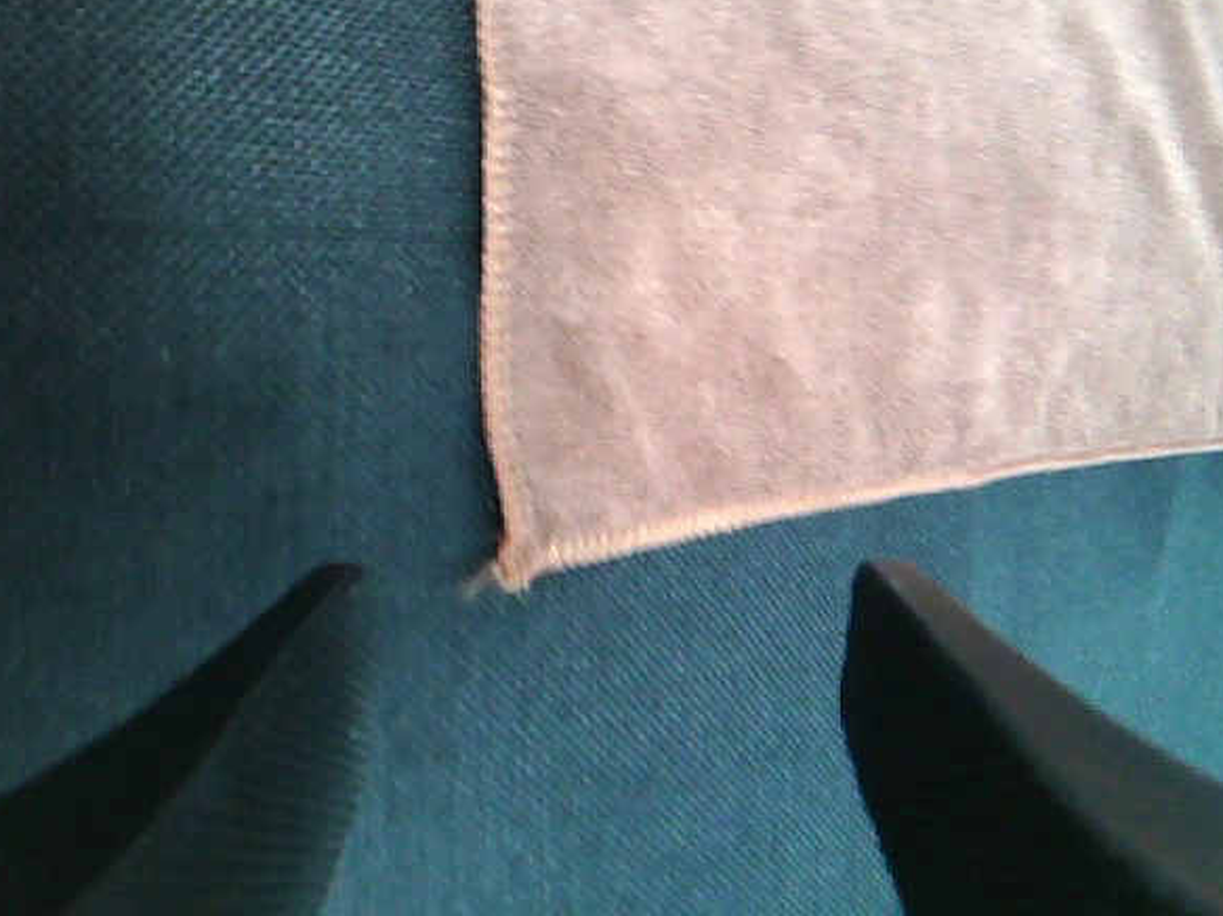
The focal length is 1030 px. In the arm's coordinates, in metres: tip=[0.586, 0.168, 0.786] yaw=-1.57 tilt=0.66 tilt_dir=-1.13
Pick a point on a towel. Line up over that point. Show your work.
Towel: at (866, 223)
Going straight down, the gripper lands at: (392, 528)
Error right in the picture ≈ 0.120 m
Error up in the picture ≈ 0.053 m
Picture right, in the arm's axes = (cos(yaw), sin(yaw)) = (cos(-1.57), sin(-1.57)) = (0.001, -1.000)
Picture up, in the arm's axes = (-sin(yaw), cos(yaw)) = (1.000, 0.001)
Move = error right · picture right + error up · picture up = 0.120 · (0.001, -1.000) + 0.053 · (1.000, 0.001) = (0.053, -0.120) m
Target = tip + move = (0.586, 0.168) + (0.053, -0.120) = (0.639, 0.048) m
Distance to move = √(0.053² + (-0.120)²) = 0.131 m
Already lined up (within 0.02 m)? 0.131 ≥ 0.02, so no
